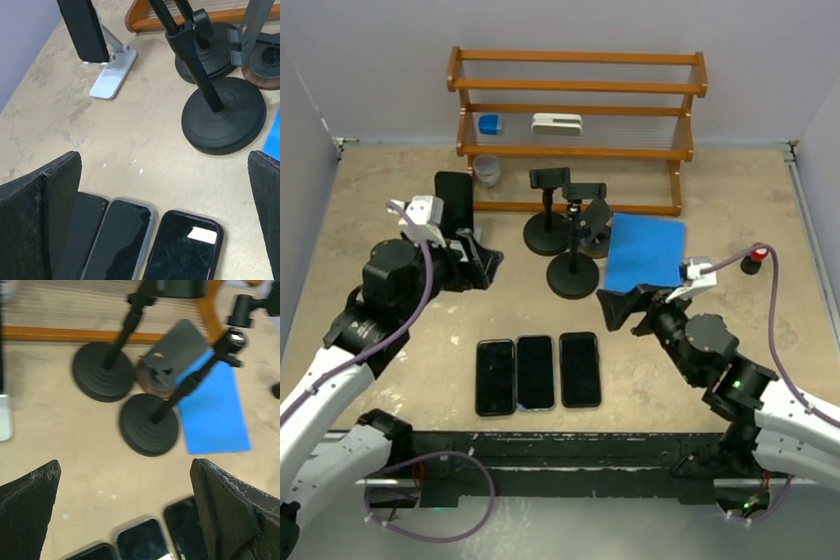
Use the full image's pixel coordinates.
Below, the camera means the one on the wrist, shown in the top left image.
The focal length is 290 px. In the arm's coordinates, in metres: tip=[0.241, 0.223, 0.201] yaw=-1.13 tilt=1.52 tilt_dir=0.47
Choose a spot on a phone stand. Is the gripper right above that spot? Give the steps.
Phone stand: at (114, 74)
Spot straight below the gripper: (258, 238)
Gap right in the image ≈ -0.203 m
Gap up in the image ≈ 0.309 m
Image right, in the arm's axes = (cos(yaw), sin(yaw)) = (cos(-1.13), sin(-1.13)) = (0.427, -0.904)
Image up, in the arm's axes = (-sin(yaw), cos(yaw)) = (0.904, 0.427)
Move = gap right × image right + gap up × image up = -0.203 × (0.427, -0.904) + 0.309 × (0.904, 0.427) = (0.193, 0.315) m
New position = tip + move = (0.241, 0.223) + (0.193, 0.315) = (0.434, 0.538) m
Length of the move = √(0.193² + 0.315²) = 0.369 m
Lined up (within 0.02 m)? 0.369 ≥ 0.02, so no
